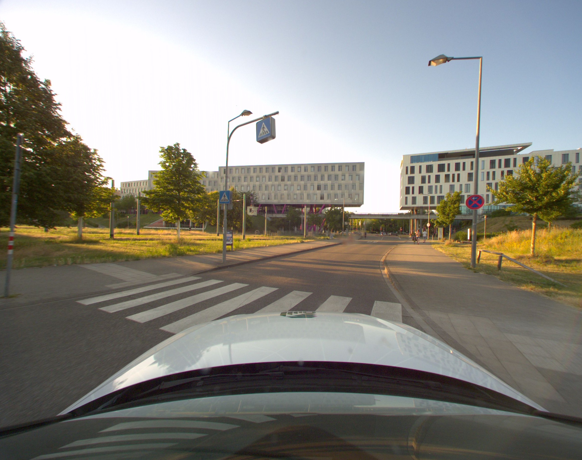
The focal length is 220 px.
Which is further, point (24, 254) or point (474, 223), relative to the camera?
point (474, 223)

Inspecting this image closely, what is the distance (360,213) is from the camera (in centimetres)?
6960

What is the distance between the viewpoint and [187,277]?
23.2 feet

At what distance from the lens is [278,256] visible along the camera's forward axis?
42.2 feet

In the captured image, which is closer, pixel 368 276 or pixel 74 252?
pixel 368 276

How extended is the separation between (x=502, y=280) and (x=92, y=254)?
16.2m

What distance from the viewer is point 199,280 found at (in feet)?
21.8

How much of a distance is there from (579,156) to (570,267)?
85002mm

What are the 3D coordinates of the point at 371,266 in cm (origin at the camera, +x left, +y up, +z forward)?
(-325, -159, 932)

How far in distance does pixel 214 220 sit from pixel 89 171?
36221 mm

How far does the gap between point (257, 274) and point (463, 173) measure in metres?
84.2

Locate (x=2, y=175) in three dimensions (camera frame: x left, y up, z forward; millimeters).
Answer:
(12785, 2280, 9511)

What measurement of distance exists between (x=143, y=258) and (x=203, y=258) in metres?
2.58

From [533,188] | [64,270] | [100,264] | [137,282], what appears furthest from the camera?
[533,188]

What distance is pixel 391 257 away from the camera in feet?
38.0

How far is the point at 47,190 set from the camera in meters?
10.7

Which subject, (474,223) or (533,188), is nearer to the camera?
(533,188)

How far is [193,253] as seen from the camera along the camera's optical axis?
12.0m

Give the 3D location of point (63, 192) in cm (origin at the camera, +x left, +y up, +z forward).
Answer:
(1172, 180, 1101)

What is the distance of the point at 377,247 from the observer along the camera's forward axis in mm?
20916

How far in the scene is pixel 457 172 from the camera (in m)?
69.4

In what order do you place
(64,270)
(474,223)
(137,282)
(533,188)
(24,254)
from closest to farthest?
1. (137,282)
2. (64,270)
3. (24,254)
4. (533,188)
5. (474,223)

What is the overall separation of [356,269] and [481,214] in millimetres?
68416
